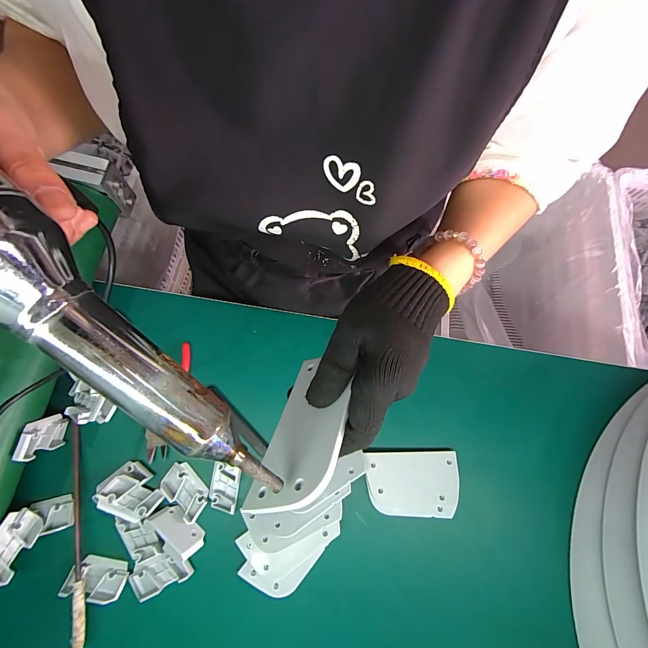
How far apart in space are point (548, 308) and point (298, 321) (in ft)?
2.21

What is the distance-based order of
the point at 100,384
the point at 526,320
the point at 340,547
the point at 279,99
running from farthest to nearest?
the point at 526,320 → the point at 340,547 → the point at 279,99 → the point at 100,384

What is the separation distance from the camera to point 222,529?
0.40 metres

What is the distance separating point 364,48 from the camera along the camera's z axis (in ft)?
0.53

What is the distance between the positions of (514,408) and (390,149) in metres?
0.42

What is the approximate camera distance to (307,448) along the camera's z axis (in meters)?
0.21

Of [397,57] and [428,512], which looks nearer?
[397,57]

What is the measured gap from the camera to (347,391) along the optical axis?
22.2cm

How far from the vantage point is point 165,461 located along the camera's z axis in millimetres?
412

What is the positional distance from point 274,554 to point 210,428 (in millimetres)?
305

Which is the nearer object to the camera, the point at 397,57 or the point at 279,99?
the point at 397,57

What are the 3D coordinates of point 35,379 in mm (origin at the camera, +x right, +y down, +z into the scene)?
(-343, 65, 382)

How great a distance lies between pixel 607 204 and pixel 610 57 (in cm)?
65.8

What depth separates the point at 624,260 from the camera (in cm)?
65.4

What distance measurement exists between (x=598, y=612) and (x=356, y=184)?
0.53 m

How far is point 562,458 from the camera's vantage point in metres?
0.43

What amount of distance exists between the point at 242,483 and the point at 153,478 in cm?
11.1

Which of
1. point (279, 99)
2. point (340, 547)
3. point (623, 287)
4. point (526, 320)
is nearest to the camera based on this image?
point (279, 99)

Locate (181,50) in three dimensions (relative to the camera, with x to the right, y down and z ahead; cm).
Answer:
(-7.6, -14.6, 17.1)

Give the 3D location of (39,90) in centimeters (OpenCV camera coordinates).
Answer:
(-20.7, -17.0, 23.4)

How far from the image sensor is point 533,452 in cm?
43.4

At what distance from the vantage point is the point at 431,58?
160mm
